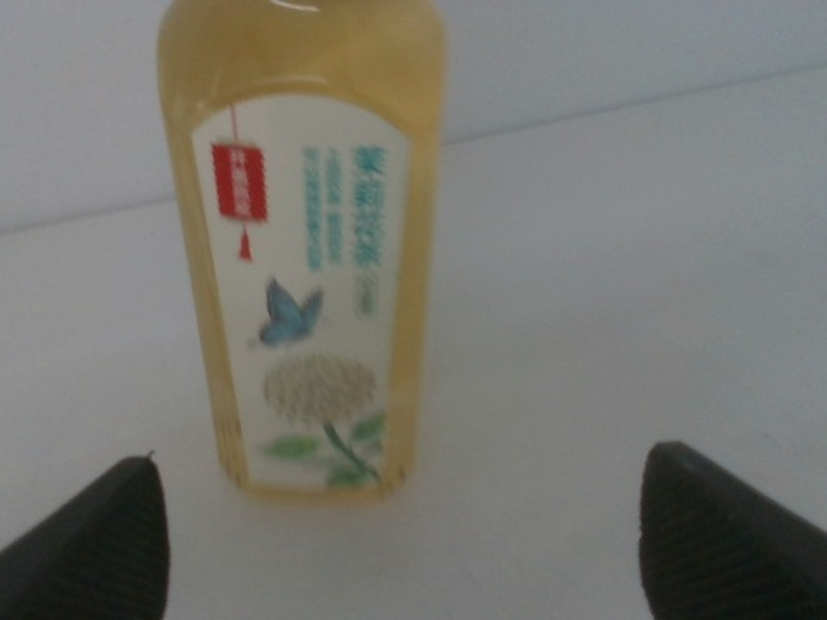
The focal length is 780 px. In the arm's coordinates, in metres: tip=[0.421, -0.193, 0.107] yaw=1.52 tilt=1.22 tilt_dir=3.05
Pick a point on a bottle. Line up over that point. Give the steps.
Bottle: pixel (302, 78)
Where the gripper would land: below the picture
Gap right in the picture ≈ -0.021 m
Gap up in the picture ≈ 0.076 m
Picture right, in the arm's axes = (cos(yaw), sin(yaw)) = (cos(1.52), sin(1.52)) = (0.051, 0.999)
Picture up, in the arm's axes = (-sin(yaw), cos(yaw)) = (-0.999, 0.051)
Move = gap right · picture right + gap up · picture up = -0.021 · (0.051, 0.999) + 0.076 · (-0.999, 0.051) = (-0.077, -0.017) m
New position = tip + move = (0.421, -0.193) + (-0.077, -0.017) = (0.344, -0.210) m
Distance to move = √((-0.077)² + (-0.017)²) = 0.079 m
Lined up to begin with (within 0.02 m)? 0.079 ≥ 0.02, so no
